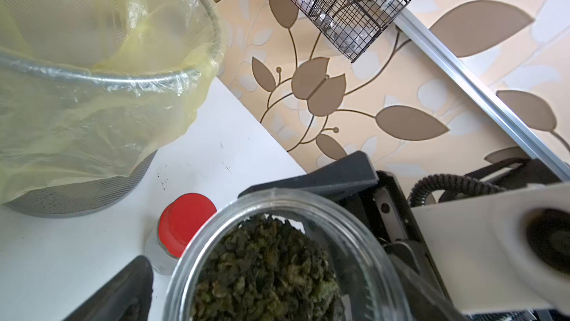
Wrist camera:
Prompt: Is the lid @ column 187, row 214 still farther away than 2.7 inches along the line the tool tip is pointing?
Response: Yes

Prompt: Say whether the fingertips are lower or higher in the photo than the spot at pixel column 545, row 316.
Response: In the photo, the fingertips appear higher than the spot at pixel column 545, row 316.

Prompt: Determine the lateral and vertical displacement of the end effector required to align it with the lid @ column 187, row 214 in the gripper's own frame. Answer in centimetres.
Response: Aligning the claw with the lid @ column 187, row 214 in the end effector's frame takes 9.7 centimetres to the left and 11.9 centimetres down.

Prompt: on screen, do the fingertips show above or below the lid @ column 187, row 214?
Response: In the shot, the fingertips are below the lid @ column 187, row 214.

